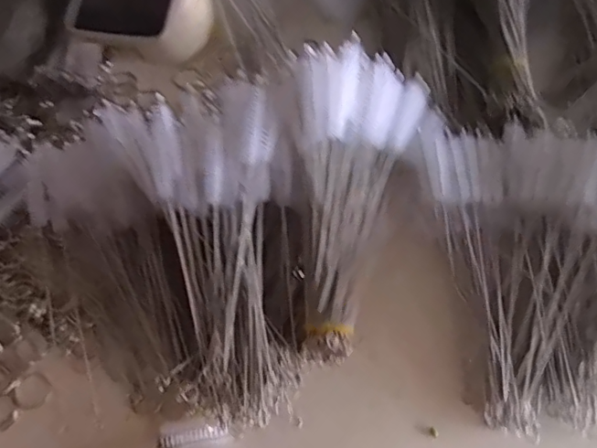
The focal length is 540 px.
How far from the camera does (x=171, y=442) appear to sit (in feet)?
1.240

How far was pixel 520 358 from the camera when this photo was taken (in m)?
0.370

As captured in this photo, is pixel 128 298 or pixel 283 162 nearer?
pixel 283 162

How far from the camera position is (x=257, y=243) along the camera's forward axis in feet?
1.201

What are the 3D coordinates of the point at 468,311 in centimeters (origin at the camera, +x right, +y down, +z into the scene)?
(12.7, 6.5, 39.3)

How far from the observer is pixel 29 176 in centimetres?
43.5

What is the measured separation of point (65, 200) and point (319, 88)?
0.730 feet

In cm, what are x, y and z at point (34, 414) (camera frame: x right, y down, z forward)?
(-18.7, 13.6, 39.4)

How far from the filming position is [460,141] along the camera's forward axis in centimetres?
40.6

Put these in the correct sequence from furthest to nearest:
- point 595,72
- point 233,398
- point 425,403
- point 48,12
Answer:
1. point 48,12
2. point 595,72
3. point 425,403
4. point 233,398

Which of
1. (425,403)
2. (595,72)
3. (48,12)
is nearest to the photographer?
(425,403)

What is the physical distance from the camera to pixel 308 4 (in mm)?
502

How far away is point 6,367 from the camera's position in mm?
406

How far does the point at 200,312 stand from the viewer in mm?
365

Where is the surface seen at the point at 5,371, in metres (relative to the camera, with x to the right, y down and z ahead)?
(-0.213, 0.108, 0.406)

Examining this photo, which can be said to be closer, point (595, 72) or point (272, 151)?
point (272, 151)

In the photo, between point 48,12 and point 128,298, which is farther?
point 48,12

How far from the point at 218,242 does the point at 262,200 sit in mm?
41

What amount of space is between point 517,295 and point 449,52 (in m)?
0.220

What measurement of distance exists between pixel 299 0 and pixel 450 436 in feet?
1.301

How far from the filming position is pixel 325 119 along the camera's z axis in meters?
0.344

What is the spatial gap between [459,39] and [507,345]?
0.889 ft

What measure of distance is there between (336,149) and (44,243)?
0.242m
